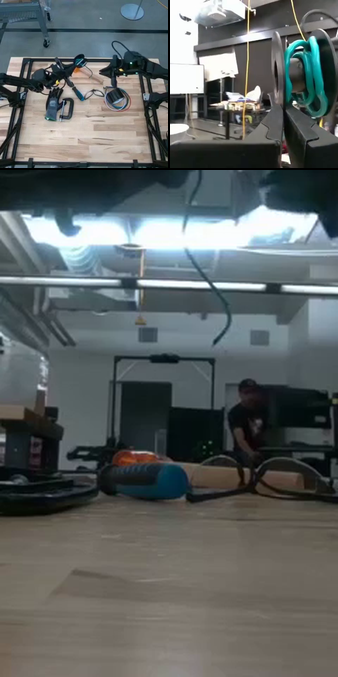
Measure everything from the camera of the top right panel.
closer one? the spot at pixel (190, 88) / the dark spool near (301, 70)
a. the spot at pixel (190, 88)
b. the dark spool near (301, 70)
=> b
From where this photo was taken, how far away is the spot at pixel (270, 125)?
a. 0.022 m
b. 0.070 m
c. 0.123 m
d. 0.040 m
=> b
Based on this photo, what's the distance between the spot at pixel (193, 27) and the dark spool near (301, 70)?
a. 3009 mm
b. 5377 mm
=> b
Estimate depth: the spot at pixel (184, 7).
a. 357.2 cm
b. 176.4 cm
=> a
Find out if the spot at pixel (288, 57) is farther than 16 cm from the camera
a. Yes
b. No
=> b
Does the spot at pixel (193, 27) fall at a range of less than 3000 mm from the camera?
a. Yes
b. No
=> b
